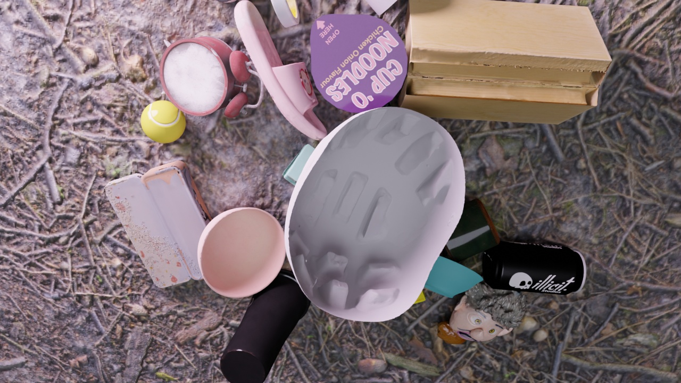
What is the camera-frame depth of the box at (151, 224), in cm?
84.6
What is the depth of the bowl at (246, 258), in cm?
81.5
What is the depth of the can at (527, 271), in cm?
81.0
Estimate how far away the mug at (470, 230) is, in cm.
79.9
